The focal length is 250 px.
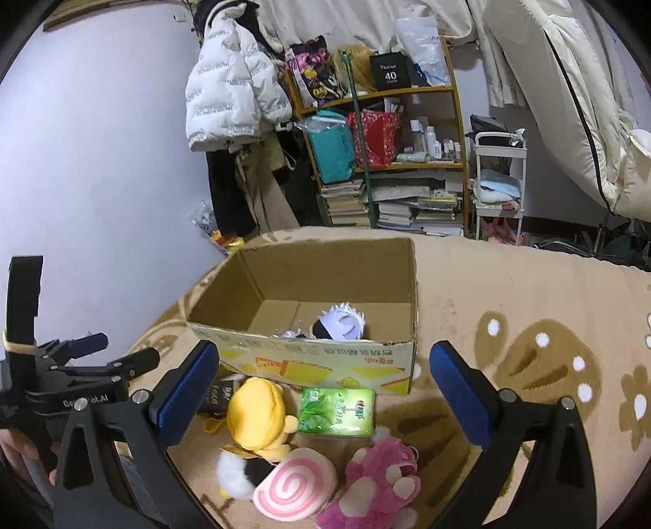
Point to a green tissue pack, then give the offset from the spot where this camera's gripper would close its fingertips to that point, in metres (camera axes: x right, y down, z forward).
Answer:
(338,411), offset (0.013, 0.102, 0.090)

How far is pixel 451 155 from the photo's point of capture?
885mm

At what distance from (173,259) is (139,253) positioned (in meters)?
0.19

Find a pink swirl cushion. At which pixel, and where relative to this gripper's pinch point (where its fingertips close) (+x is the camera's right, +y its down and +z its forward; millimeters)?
(293, 484), offset (-27, 143, 23)

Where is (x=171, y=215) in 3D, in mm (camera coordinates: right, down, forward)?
(-780, -281, 1096)

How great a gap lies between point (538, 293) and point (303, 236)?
20.41 inches

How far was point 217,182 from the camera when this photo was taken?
1048mm

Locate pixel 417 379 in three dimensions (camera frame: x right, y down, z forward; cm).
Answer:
(10.6, 12.5, 25.3)

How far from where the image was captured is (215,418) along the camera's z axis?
0.26m

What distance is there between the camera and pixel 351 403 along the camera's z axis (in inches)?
8.80

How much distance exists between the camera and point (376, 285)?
1.089 ft

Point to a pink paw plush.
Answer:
[379, 484]

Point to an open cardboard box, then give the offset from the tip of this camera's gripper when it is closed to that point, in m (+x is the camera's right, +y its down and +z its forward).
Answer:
(326, 366), offset (0.001, 0.054, 0.095)

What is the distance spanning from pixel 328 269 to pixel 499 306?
0.825ft

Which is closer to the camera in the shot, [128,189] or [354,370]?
[354,370]

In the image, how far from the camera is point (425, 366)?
0.26 m

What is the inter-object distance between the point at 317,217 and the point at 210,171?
59.4 cm

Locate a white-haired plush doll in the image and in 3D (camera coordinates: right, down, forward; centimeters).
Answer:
(340, 326), at (1.8, 6.2, 27.4)

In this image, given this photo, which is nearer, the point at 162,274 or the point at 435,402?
the point at 435,402

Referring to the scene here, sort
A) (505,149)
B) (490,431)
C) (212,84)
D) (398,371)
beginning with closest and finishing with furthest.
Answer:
(490,431), (398,371), (505,149), (212,84)

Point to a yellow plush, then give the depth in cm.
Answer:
(256, 411), 22.4 cm

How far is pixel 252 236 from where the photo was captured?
1.25 m

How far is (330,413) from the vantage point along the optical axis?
0.22 metres
